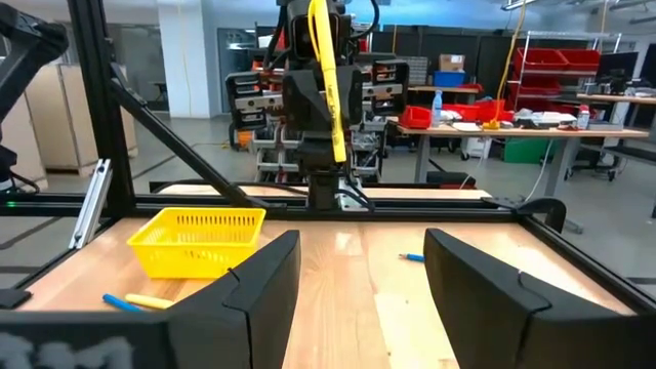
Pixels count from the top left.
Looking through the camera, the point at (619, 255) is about 222 cm away.
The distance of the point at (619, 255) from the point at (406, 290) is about 263 cm.
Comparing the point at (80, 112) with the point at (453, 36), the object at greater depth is the point at (453, 36).
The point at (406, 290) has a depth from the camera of 41 cm.
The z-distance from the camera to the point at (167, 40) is 485 cm.
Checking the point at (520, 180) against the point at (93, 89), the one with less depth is the point at (93, 89).
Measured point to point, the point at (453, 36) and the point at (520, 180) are 215 cm apart.
